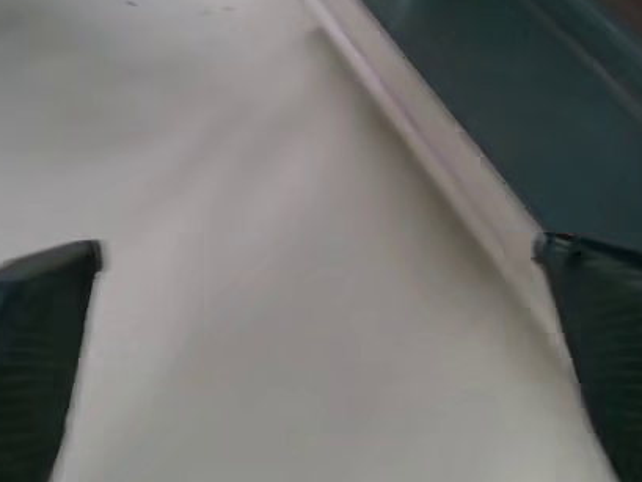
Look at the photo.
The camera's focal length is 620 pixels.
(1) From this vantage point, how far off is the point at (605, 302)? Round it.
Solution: 8 cm, roughly.
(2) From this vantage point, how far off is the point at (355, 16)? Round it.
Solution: 26 cm, roughly.
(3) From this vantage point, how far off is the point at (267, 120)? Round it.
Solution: 28 cm, roughly.
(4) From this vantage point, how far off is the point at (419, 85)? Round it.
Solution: 24 cm, roughly.
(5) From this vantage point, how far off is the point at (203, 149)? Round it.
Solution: 26 cm, roughly.
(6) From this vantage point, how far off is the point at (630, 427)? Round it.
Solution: 8 cm, roughly.
